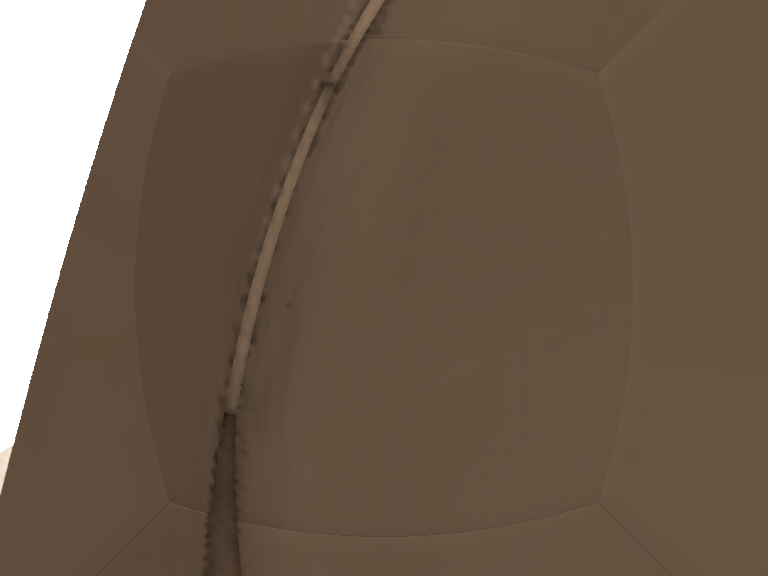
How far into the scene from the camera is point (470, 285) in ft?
0.356

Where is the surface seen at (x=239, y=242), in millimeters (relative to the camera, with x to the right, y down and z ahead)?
(-63, -20, 126)

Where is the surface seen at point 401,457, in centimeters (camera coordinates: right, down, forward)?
(0.7, 6.8, 11.4)

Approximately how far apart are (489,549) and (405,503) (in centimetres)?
4.6

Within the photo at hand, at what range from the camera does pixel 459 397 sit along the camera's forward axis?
97mm

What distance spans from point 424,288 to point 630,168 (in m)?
0.095

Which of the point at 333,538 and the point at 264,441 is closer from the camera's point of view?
the point at 333,538

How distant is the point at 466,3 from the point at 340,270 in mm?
264

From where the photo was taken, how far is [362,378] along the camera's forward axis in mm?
170

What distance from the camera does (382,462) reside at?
125mm

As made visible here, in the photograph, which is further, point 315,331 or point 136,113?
point 315,331

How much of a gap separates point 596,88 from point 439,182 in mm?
90

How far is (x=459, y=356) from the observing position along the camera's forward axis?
10.3 centimetres

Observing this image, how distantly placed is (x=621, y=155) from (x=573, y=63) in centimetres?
4.9

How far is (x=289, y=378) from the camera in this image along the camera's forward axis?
36.1cm

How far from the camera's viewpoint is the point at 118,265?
1.8 cm

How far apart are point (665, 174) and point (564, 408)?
60 mm

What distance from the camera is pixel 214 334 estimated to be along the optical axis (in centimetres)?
11.9

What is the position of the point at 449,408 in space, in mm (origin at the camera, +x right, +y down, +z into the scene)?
(22, 40, 99)

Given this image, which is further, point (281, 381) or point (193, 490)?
point (281, 381)

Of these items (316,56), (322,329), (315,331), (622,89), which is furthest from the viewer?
(315,331)

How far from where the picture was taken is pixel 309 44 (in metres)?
0.078

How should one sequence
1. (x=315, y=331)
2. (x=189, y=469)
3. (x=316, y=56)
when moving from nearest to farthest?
1. (x=189, y=469)
2. (x=316, y=56)
3. (x=315, y=331)
